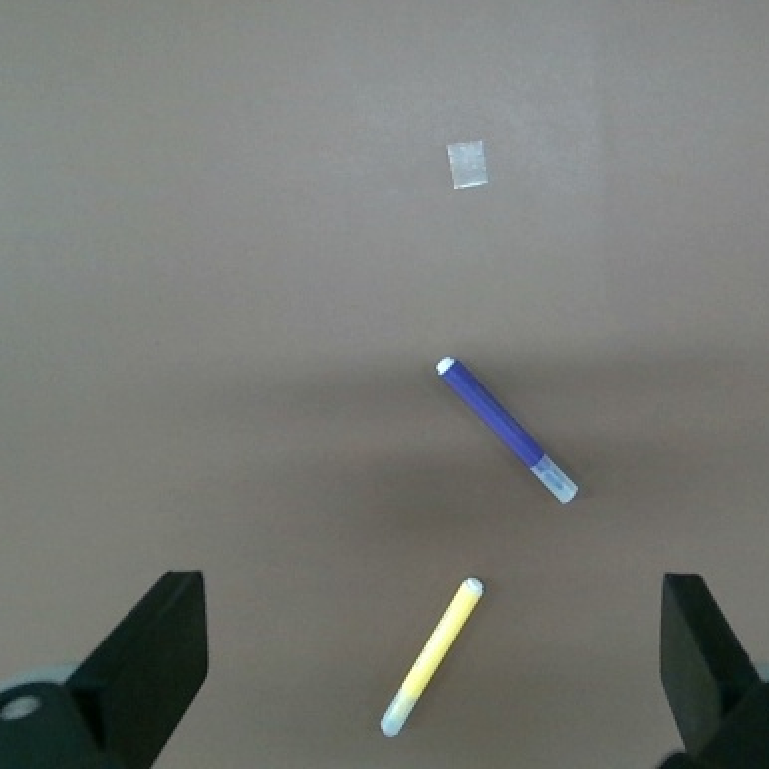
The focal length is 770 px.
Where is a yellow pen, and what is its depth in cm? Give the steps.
Location: (433, 654)
Edge pixels: (384, 735), (477, 581)
Size in pixels = √((477 - 384)² + (735 - 581)²) = 180 px
Real size ≈ 13.4 cm
Distance = focal length · real size / size in pixels = 770 · 13.4 / 180 = 57.3 cm
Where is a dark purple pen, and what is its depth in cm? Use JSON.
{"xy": [507, 431], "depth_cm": 53.6}
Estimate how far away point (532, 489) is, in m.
0.55
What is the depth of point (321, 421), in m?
0.55
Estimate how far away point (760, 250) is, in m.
0.53
